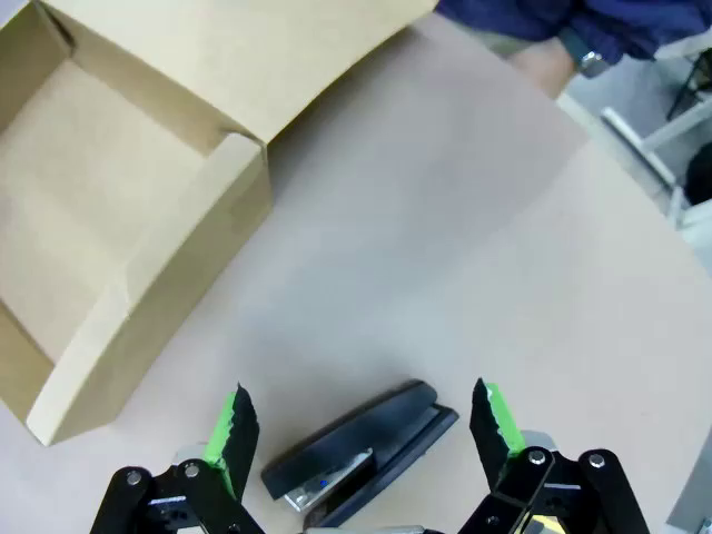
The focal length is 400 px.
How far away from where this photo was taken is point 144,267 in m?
0.16

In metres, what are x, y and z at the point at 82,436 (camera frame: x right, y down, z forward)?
(-0.185, 0.109, 0.215)

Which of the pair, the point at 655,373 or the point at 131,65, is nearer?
the point at 131,65

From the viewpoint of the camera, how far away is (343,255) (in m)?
0.26

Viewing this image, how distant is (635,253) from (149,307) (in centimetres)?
37.0

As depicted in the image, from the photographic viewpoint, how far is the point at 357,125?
279 millimetres

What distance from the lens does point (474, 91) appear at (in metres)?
0.30

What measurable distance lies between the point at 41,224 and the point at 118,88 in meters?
0.12

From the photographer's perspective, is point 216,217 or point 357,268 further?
point 357,268

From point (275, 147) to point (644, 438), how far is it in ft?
1.28

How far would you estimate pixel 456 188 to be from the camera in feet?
0.93

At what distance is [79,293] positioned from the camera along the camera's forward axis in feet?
0.76

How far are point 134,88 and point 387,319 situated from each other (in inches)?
9.13

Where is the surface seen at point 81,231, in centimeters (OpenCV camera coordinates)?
(-19.2, -3.1, 23.7)

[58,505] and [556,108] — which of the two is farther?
[556,108]

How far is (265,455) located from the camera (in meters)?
0.23

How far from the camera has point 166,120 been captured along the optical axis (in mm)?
240

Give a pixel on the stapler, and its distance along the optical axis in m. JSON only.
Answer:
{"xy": [362, 451], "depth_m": 0.215}

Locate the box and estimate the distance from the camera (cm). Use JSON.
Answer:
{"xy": [146, 256], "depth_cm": 15.6}
